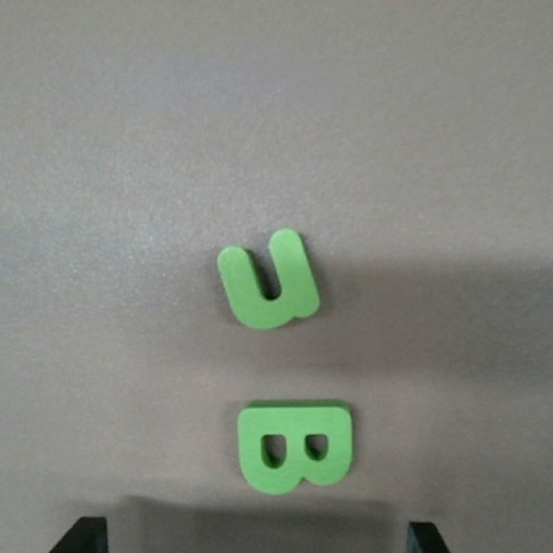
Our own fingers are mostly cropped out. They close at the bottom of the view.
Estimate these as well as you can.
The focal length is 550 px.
Q1. how should u move the fingers to reach the small green U-shaped letter at pixel (x=297, y=301) (side, height, depth)
1: 1 cm to the right / 7 cm up / 1 cm back
2: 1 cm to the right / 7 cm down / 1 cm back
A1. 1

